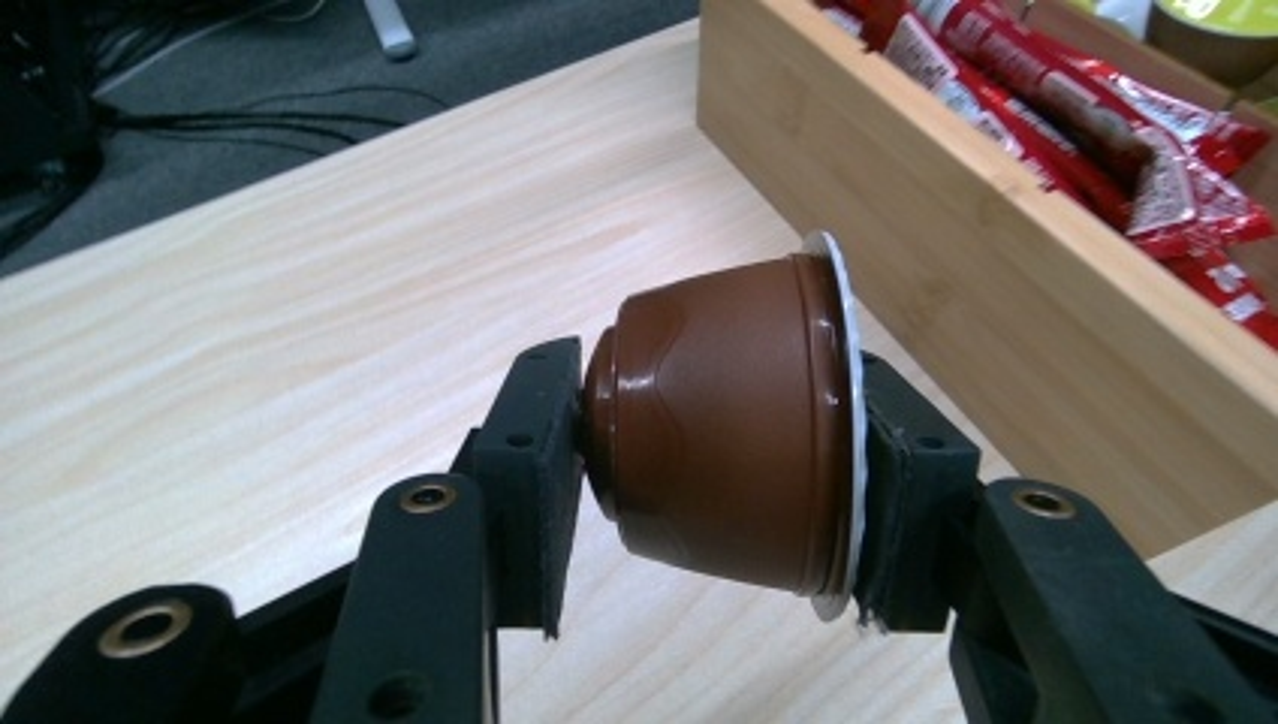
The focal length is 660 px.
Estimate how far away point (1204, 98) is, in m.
0.182
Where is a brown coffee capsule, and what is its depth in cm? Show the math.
Position in the image: (724, 432)
Endpoints: (586, 425), (866, 425)
Size in the image = 866 - 586 = 280 px
Actual size ≈ 3.6 cm
Distance = focal length * actual size / size in the image = 660 * 3.6 / 280 = 8.5 cm
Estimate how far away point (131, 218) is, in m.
1.201
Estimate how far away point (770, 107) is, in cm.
23.9
